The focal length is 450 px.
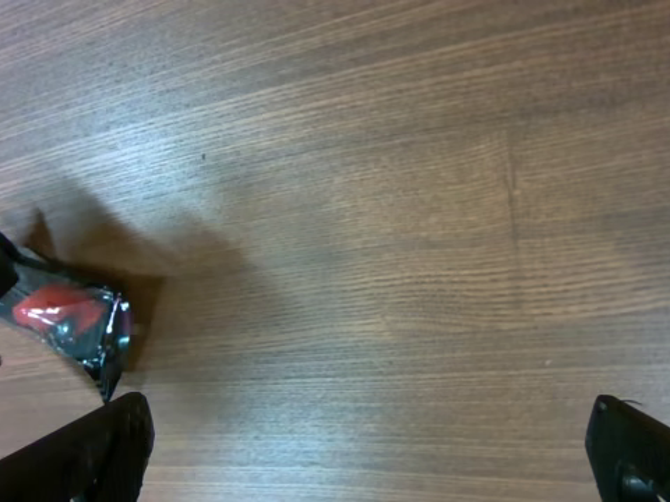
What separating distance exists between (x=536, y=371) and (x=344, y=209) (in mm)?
137

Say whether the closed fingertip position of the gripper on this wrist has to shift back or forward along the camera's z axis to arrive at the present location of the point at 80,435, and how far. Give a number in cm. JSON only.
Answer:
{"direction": "back", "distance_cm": 1.9}

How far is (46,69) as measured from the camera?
11.50 inches

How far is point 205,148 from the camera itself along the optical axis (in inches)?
10.64

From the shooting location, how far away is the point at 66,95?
292 millimetres

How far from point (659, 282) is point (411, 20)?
0.584 ft

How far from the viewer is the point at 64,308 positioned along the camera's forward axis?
1.009ft

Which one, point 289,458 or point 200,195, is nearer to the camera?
point 200,195

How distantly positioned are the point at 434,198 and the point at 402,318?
0.070 metres

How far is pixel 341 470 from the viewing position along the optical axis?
290mm

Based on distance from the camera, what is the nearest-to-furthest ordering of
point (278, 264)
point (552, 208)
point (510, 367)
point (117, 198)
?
point (552, 208)
point (510, 367)
point (278, 264)
point (117, 198)

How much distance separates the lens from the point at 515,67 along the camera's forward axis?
210 millimetres

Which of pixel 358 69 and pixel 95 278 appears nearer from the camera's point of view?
pixel 358 69

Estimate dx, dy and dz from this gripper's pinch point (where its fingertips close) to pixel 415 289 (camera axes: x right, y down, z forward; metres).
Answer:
(0.038, -0.013, 0.154)

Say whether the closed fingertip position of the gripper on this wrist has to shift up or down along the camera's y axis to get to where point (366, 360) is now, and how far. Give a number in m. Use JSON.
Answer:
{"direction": "down", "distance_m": 0.030}

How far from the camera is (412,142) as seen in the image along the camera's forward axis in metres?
0.232

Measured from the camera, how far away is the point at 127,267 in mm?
307

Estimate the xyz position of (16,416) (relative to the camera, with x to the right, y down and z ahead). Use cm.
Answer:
(-24.9, 13.0, 37.2)

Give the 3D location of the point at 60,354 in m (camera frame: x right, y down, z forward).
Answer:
(-0.198, 0.076, 0.343)

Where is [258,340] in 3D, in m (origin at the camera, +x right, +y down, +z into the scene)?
(-0.047, 0.056, 0.288)

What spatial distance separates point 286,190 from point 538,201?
13.5 cm

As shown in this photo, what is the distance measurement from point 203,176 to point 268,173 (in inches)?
1.68

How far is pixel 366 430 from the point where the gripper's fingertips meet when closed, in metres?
0.199

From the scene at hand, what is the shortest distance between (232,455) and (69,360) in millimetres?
139

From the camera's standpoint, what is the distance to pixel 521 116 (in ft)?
0.700

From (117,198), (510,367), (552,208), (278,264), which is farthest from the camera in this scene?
(117,198)

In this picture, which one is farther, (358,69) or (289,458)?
(289,458)
